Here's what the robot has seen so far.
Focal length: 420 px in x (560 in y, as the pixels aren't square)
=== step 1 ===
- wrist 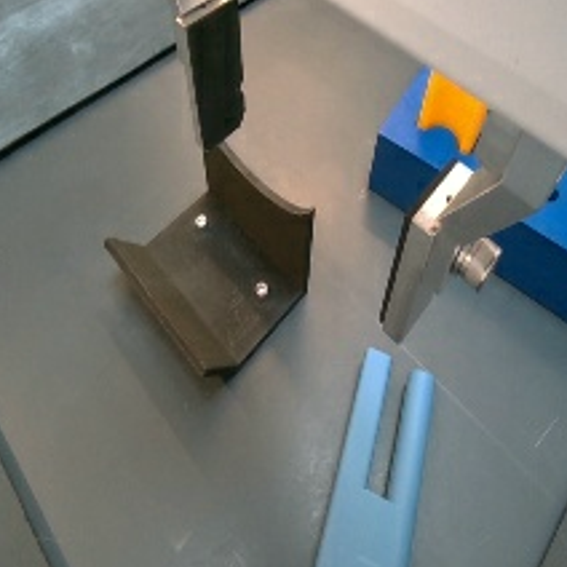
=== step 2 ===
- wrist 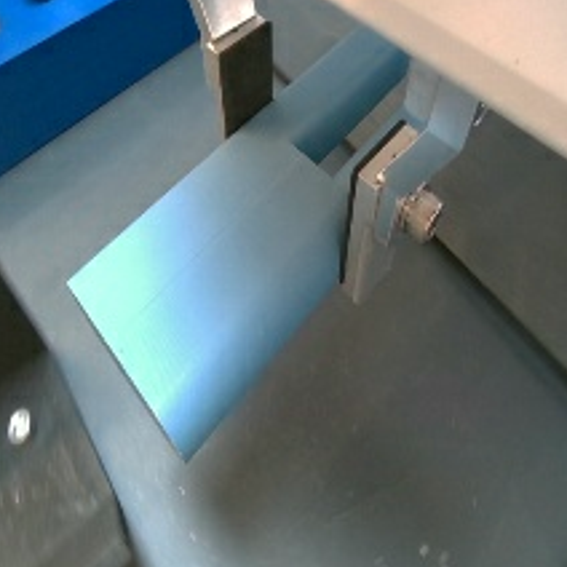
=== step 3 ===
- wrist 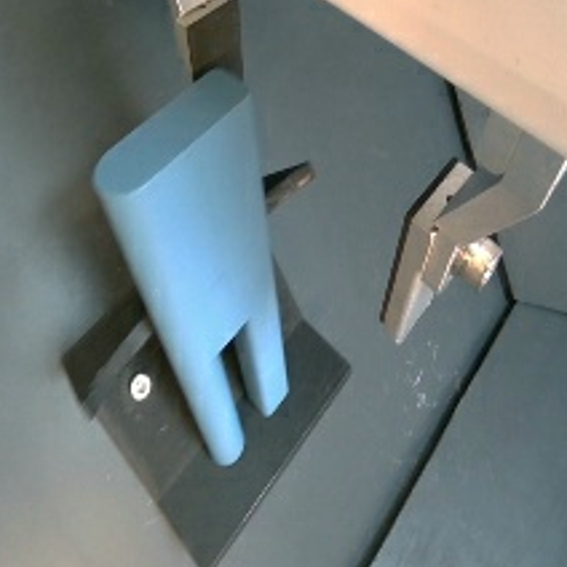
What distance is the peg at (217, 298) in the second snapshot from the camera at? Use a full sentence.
Measured from the camera, the peg at (217, 298) in the second snapshot is 11.8 centimeters away.

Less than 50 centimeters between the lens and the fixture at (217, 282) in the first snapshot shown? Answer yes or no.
yes

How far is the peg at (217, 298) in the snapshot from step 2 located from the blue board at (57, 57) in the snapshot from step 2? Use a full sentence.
Going straight from the peg at (217, 298) in the snapshot from step 2 to the blue board at (57, 57) in the snapshot from step 2 covers 22.9 centimeters.

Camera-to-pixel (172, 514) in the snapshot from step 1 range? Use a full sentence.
From where the picture was taken, pixel (172, 514) in the snapshot from step 1 is about 26.9 centimeters away.

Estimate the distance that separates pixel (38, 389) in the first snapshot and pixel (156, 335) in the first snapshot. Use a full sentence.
In the real scene, pixel (38, 389) in the first snapshot and pixel (156, 335) in the first snapshot are separated by 8.9 centimeters, point to point.

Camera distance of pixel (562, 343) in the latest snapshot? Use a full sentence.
Seen from the camera, pixel (562, 343) in the latest snapshot lies at a depth of 39.0 centimeters.

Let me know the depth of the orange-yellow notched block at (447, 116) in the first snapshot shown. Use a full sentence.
Measured from the camera, the orange-yellow notched block at (447, 116) in the first snapshot shown is 35.6 centimeters away.

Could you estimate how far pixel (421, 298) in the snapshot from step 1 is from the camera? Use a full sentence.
The z-distance from the camera to pixel (421, 298) in the snapshot from step 1 is 12.2 centimeters.

